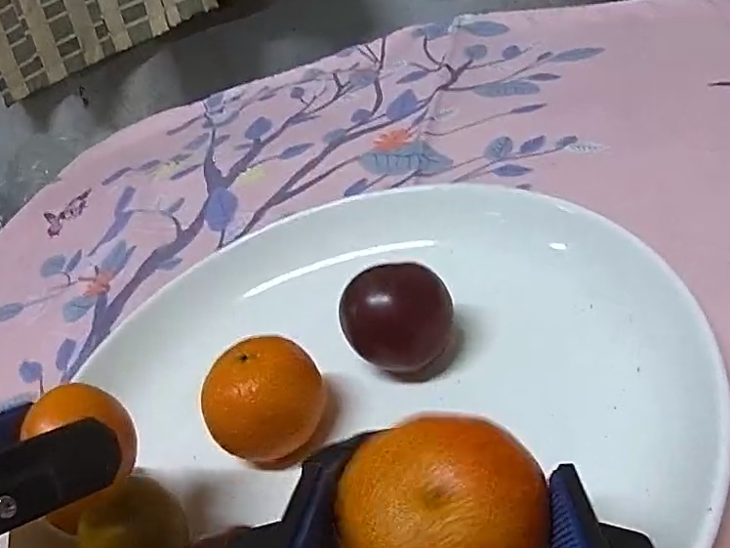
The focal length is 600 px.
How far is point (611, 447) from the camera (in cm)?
18.0
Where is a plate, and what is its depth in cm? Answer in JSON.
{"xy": [584, 347], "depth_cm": 21.0}
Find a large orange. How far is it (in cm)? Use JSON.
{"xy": [443, 513], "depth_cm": 10.4}
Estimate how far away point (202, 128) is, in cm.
54.1
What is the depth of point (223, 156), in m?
0.458
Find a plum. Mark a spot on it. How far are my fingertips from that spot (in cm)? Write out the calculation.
Where the fingertips would meet: pixel (447, 494), depth ~ 12.9 cm
Plum: pixel (394, 315), depth ~ 20.6 cm
Forward = object depth - fingertip depth = 20.6 - 12.9 = 7.7 cm
Right of the fingertips ~ -1.7 cm
Down from the fingertips ~ -4.1 cm
Total distance = sqrt(forward**2 + right**2 + down**2) = sqrt(7.7**2 + (-1.7)**2 + (-4.1)**2) = 8.9 cm
